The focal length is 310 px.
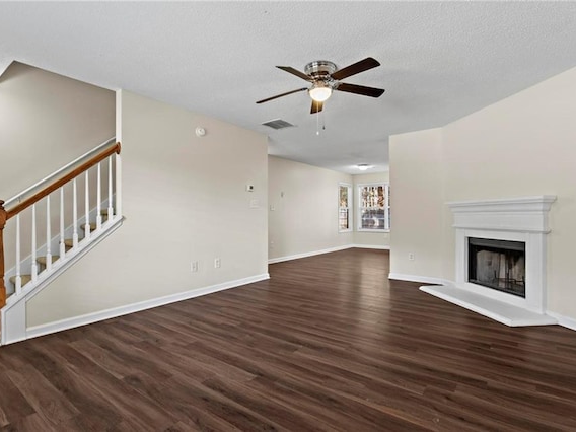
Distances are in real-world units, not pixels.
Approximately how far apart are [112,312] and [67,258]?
2.53 ft

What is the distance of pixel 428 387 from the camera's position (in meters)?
1.96

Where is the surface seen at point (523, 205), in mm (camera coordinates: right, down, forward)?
(2583, -117, 3379)

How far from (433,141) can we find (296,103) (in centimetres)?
248

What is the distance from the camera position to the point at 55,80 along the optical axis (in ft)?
12.5

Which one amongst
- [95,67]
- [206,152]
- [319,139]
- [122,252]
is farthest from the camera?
[319,139]

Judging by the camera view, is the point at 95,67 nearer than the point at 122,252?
Yes

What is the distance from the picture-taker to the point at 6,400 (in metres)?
1.87

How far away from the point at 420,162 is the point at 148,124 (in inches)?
161

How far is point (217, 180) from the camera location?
14.9 feet

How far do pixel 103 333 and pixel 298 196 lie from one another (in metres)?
5.76

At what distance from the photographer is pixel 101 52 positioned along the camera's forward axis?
8.63 ft

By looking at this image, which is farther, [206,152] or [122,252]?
[206,152]

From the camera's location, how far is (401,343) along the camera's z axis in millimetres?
2645

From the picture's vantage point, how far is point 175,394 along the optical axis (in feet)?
6.27

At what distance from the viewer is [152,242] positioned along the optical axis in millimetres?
3743

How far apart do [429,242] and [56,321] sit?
500 cm

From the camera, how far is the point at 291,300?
13.2ft

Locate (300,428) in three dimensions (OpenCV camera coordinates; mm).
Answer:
(66, 1110, 1603)

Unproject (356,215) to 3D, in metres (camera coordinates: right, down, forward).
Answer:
(2.31, -0.02, 10.38)

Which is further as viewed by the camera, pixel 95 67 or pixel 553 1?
pixel 95 67

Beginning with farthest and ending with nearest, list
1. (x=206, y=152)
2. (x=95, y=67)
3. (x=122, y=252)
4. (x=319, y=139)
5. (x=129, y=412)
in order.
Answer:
(x=319, y=139) → (x=206, y=152) → (x=122, y=252) → (x=95, y=67) → (x=129, y=412)

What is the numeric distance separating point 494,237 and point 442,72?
216 cm
